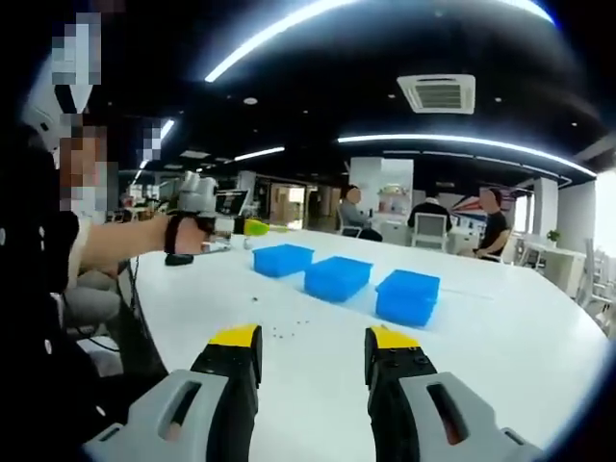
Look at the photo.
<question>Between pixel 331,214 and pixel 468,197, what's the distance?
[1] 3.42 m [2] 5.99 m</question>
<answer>[1] 3.42 m</answer>
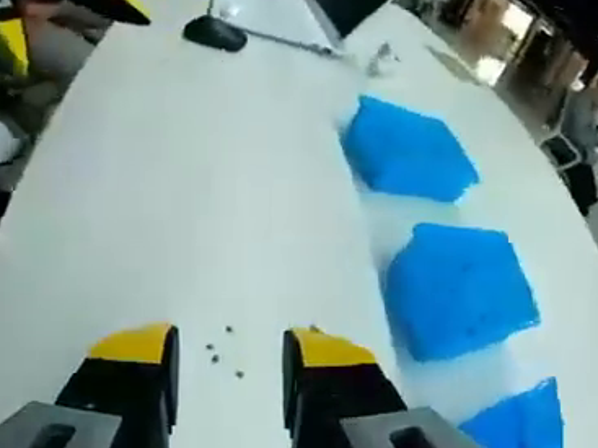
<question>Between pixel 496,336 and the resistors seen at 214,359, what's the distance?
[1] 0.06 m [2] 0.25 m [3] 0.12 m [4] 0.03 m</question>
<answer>[2] 0.25 m</answer>
